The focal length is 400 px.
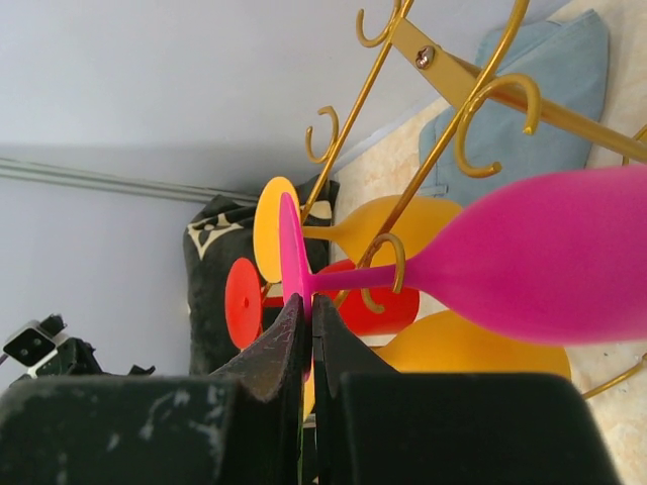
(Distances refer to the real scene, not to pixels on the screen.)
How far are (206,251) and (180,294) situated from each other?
17.7 centimetres

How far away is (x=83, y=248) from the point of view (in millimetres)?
857

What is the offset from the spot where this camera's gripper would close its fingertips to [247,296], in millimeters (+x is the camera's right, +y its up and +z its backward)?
(-60, -22, -183)

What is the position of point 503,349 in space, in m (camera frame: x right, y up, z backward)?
(0.110, -0.063, -0.241)

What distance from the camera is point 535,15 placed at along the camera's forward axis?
0.478 meters

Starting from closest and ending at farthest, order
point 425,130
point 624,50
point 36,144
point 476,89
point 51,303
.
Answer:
1. point 476,89
2. point 624,50
3. point 425,130
4. point 36,144
5. point 51,303

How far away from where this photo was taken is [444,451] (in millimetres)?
30

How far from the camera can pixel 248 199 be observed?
40.09 inches

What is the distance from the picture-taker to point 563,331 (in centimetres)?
13.9

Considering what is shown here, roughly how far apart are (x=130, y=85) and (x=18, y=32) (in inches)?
5.58

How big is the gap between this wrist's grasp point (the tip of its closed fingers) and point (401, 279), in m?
0.034

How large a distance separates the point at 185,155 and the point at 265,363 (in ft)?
2.705

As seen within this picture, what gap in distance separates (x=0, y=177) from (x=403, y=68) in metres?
0.824

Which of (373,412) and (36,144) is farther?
(36,144)

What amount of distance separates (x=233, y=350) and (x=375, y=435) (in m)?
0.787

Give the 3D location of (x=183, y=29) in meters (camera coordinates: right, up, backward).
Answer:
(-0.179, 0.276, -0.502)

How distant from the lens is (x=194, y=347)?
2.718 ft

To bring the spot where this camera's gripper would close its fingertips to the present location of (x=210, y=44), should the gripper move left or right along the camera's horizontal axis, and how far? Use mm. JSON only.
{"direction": "left", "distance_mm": 148}

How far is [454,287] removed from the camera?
149 mm

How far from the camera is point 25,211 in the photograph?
0.819 metres

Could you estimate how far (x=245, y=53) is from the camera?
0.546 meters

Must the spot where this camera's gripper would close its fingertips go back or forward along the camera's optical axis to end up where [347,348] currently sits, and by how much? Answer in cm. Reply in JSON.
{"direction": "back", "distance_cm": 5.7}

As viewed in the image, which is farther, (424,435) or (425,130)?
(425,130)

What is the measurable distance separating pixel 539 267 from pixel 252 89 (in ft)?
1.910

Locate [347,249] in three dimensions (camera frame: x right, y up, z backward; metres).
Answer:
(0.019, -0.003, -0.316)

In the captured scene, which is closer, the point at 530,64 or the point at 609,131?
the point at 609,131

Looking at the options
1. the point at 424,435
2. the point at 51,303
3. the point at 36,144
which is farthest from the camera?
the point at 51,303
